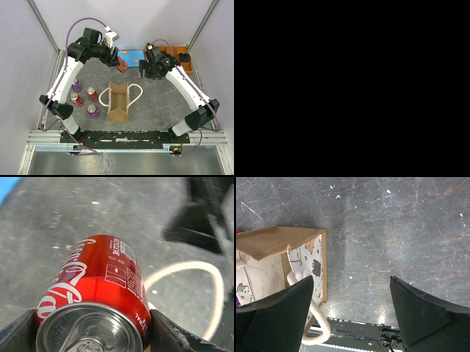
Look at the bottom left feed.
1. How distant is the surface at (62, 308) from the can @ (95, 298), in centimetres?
They're about 1.6cm apart.
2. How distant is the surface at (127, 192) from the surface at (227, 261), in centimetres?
They're about 28.0cm apart.
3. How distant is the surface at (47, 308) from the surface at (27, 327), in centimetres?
They're about 1.4cm apart.
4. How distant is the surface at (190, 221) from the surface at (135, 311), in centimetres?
They're about 15.0cm apart.
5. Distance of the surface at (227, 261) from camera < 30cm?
no
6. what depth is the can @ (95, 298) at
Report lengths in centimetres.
Close to 11.2cm.
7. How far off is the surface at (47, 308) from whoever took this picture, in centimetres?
That's 11.5cm.
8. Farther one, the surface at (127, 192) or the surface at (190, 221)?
That would be the surface at (127, 192).
